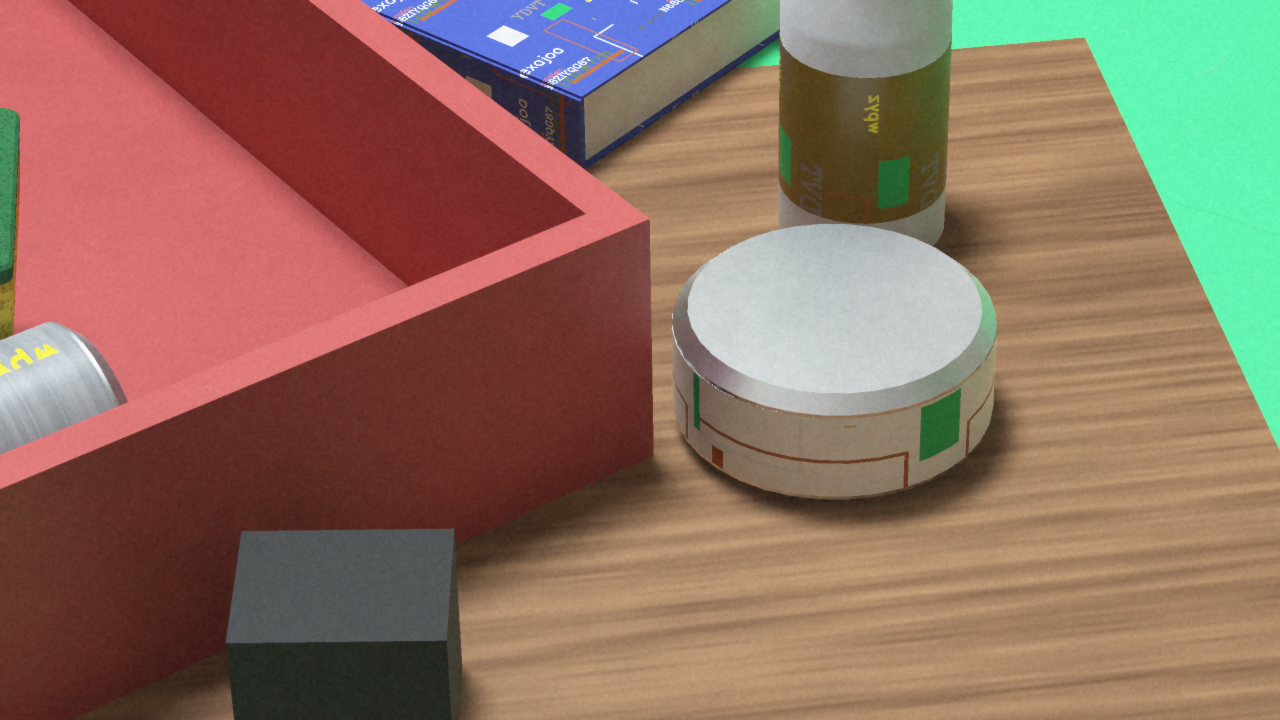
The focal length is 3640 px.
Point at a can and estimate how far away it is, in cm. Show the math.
Pixel: (833, 362)
Endpoints: (673, 363), (994, 363)
Apparent size = 994 − 673 = 321 px
Physical size ≈ 8.3 cm
Distance = focal length × physical size ÷ apparent size = 3640 × 8.3 ÷ 321 = 94.1 cm
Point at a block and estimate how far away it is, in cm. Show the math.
Pixel: (345, 626)
Endpoints: (228, 624), (459, 624)
Apparent size = 459 − 228 = 231 px
Physical size ≈ 5.4 cm
Distance = focal length × physical size ÷ apparent size = 3640 × 5.4 ÷ 231 = 85.1 cm
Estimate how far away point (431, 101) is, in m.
0.966
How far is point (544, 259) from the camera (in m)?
0.902
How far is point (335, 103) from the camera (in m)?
1.016
